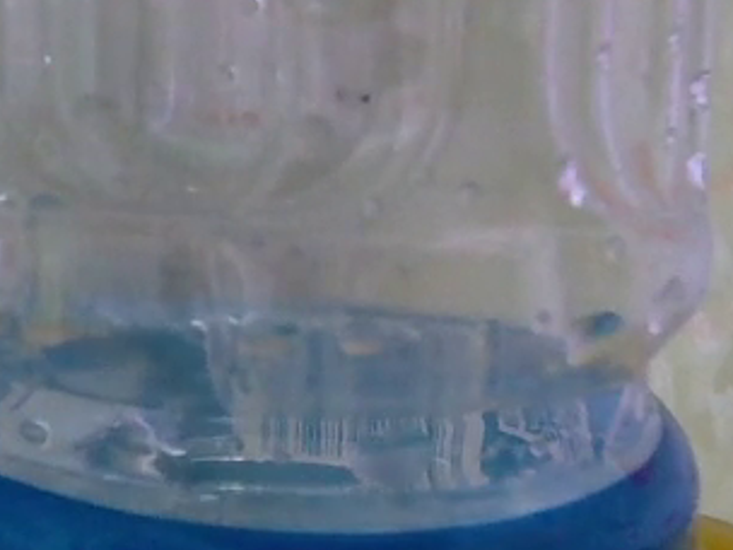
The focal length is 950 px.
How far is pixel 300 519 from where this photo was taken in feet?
0.195

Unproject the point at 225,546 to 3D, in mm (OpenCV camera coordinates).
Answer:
(-9, 16, 58)

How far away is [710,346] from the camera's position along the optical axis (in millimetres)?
201

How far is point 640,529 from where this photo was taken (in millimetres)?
69

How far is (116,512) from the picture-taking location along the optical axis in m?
0.061

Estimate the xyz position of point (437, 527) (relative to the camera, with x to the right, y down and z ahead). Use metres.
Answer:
(0.004, 0.015, 0.061)

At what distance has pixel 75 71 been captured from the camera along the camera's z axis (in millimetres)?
101

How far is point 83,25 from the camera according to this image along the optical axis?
0.101 meters

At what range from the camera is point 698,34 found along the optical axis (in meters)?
0.185

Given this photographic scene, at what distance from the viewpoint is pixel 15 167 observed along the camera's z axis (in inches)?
3.83

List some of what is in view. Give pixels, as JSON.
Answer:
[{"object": "clear plastic bottle", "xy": [292, 83]}]
